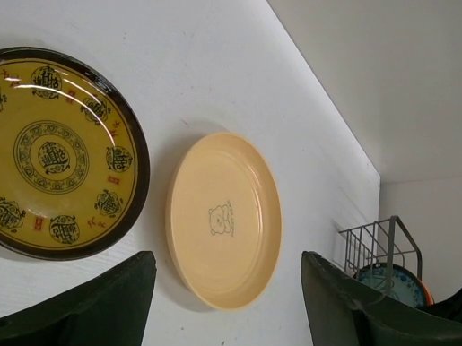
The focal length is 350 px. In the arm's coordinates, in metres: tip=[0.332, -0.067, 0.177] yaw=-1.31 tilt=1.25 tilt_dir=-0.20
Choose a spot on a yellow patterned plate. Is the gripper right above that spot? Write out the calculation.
Yellow patterned plate: at (50, 156)
Spot straight below the gripper: (55, 261)
Offset right in the picture: about -0.003 m
Offset up in the picture: about 0.076 m
Picture right, in the arm's axes = (cos(yaw), sin(yaw)) = (cos(-1.31), sin(-1.31)) = (0.258, -0.966)
Picture up, in the arm's axes = (-sin(yaw), cos(yaw)) = (0.966, 0.258)
Move = offset right * picture right + offset up * picture up = -0.003 * (0.258, -0.966) + 0.076 * (0.966, 0.258) = (0.073, 0.023) m
Goal = tip + move = (0.332, -0.067) + (0.073, 0.023) = (0.405, -0.044) m
Length of the move = sqrt(0.073^2 + 0.023^2) = 0.077 m
Lined up (within 0.02 m)? 0.077 >= 0.02, so no
